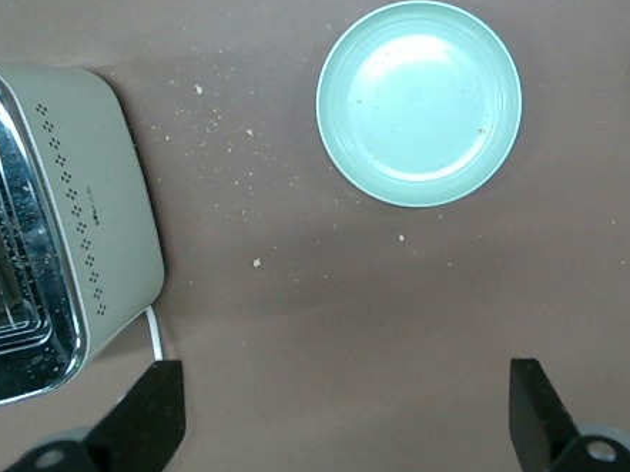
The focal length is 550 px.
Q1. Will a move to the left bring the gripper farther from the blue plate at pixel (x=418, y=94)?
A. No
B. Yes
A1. B

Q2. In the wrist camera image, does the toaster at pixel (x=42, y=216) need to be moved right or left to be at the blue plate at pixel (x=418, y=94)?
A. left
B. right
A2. B

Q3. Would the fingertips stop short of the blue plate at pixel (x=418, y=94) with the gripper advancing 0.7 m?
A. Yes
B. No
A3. B

